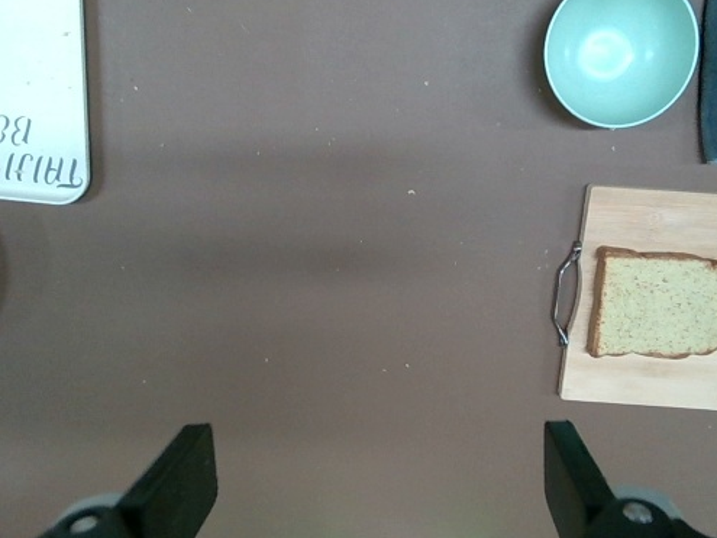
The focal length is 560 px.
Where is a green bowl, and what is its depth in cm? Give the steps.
Position in the image: (622, 44)
Opposite edges: (545, 48), (697, 48)
Apparent size = 697 - 545 = 152 px
Actual size ≈ 13.1 cm
Depth = focal length * actual size / apparent size = 560 * 13.1 / 152 = 48.3 cm
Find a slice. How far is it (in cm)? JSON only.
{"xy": [664, 303], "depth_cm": 58.3}
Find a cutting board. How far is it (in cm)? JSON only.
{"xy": [714, 225], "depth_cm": 56.2}
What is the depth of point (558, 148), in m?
0.556
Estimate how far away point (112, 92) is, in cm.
55.3
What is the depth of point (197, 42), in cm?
53.9
